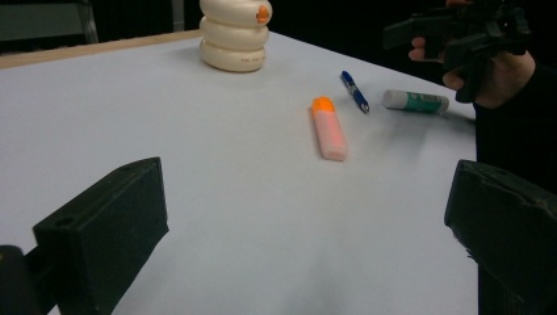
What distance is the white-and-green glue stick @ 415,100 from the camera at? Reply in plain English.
The camera is 16.1 inches from the white-and-green glue stick @ 415,100.
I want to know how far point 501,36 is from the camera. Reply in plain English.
Approximately 10.6 inches.
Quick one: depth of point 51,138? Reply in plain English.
I'd estimate 9.5 inches.
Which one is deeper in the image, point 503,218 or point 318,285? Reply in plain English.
Farther: point 318,285
